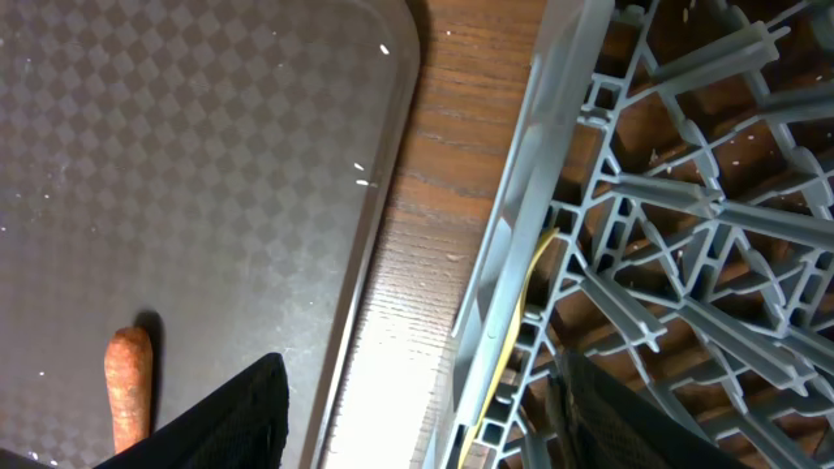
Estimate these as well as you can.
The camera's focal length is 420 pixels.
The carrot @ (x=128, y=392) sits 27 cm from the gripper's fingertips.
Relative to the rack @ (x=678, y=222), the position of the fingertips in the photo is lower.
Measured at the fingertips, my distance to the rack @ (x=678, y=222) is 19 cm.
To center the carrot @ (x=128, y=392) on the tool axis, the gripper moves 19 cm to the left and 14 cm down.
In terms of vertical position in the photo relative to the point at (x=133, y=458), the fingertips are further up.
